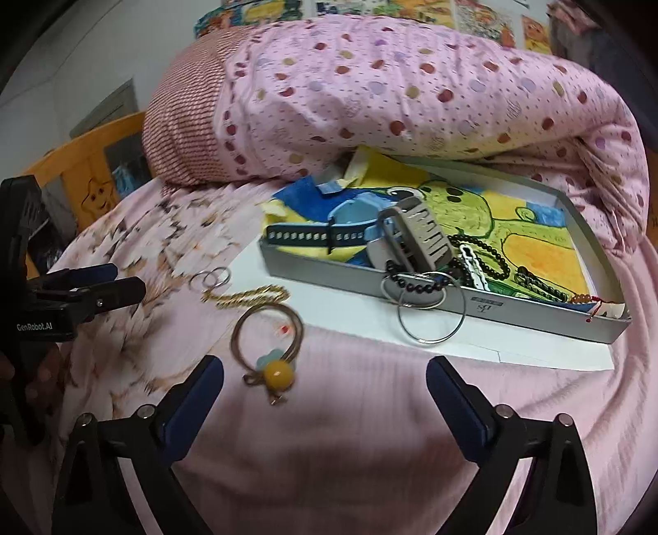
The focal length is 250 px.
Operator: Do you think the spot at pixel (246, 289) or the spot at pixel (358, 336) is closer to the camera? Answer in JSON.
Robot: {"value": "spot at pixel (358, 336)"}
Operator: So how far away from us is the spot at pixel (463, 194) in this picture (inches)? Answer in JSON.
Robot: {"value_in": 11.3}
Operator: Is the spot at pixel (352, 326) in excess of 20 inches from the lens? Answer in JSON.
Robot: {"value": false}
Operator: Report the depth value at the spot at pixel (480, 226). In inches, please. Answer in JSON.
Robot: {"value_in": 9.3}
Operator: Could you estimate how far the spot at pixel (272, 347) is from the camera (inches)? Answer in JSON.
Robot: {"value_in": 6.5}
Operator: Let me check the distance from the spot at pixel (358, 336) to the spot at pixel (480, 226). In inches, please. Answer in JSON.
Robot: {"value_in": 7.7}
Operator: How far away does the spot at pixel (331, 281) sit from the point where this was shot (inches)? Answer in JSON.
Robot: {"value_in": 7.7}
